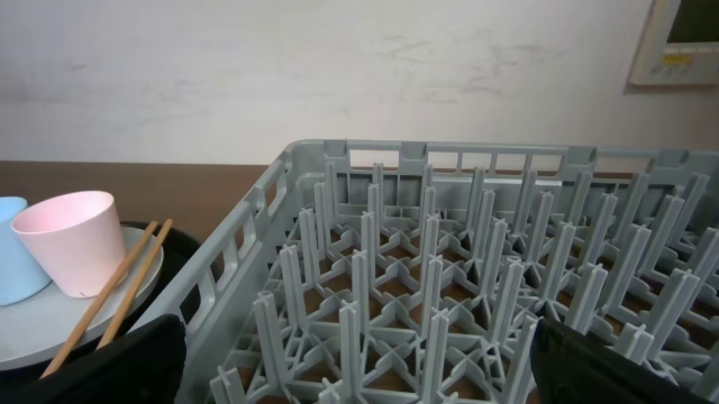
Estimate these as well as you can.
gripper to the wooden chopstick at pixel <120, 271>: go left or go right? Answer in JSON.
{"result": "left"}

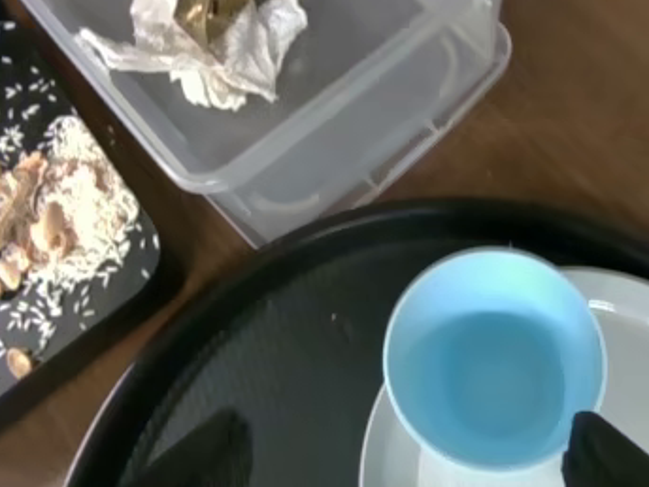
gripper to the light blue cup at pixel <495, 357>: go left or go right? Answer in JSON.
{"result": "right"}

